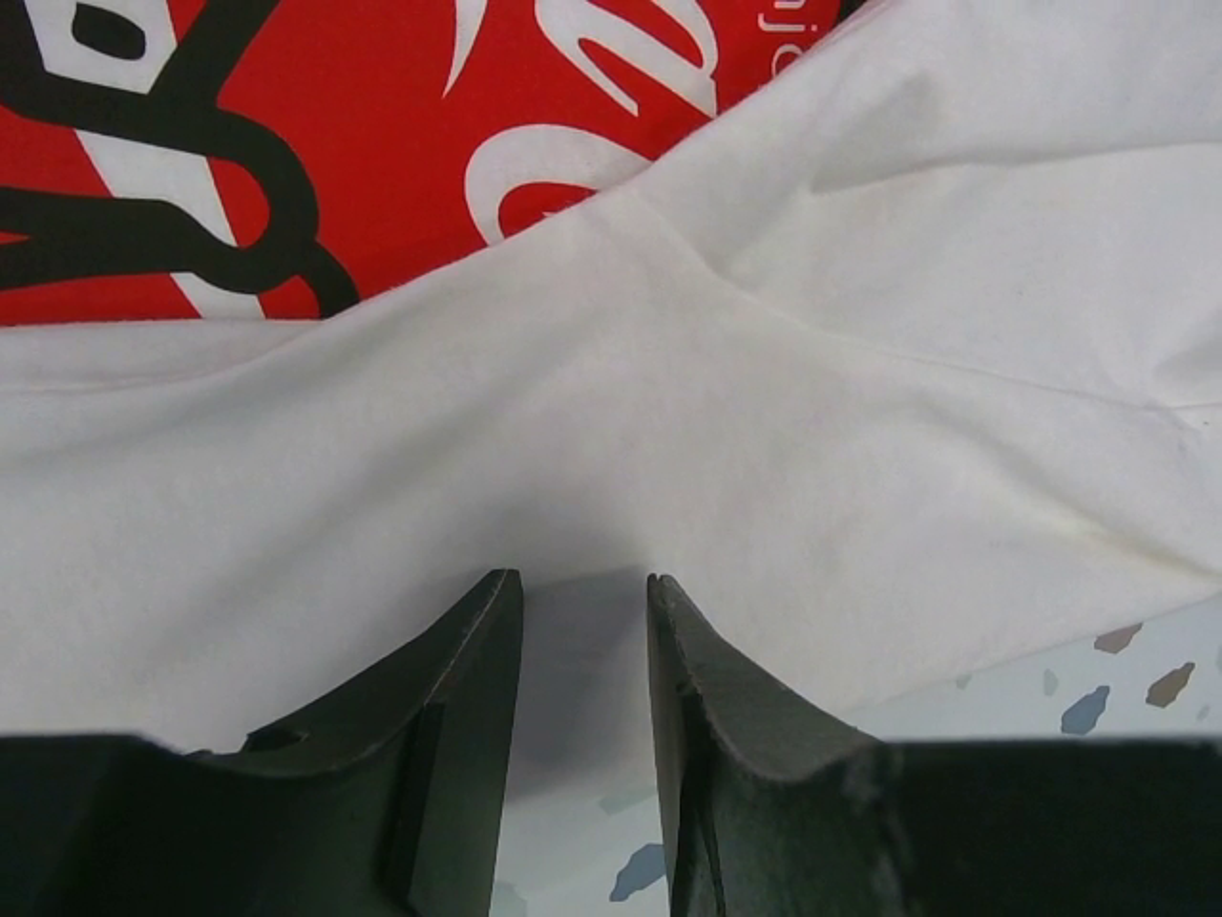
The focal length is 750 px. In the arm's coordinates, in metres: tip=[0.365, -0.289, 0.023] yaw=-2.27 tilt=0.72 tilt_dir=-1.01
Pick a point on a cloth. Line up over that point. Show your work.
Cloth: pixel (863, 371)
Spot straight below the gripper: (577, 580)
Error right in the image ≈ 0.062 m
Error up in the image ≈ 0.043 m
Image right, in the arm's axes = (cos(yaw), sin(yaw)) = (cos(-2.27), sin(-2.27)) = (-0.644, -0.765)
Image up, in the arm's axes = (-sin(yaw), cos(yaw)) = (0.765, -0.644)
Move = error right × image right + error up × image up = 0.062 × (-0.644, -0.765) + 0.043 × (0.765, -0.644) = (-0.007, -0.075) m
New position = tip + move = (0.365, -0.289) + (-0.007, -0.075) = (0.358, -0.364) m
Length of the move = √((-0.007)² + (-0.075)²) = 0.075 m
Lined up already (within 0.02 m)? 0.075 ≥ 0.02, so no
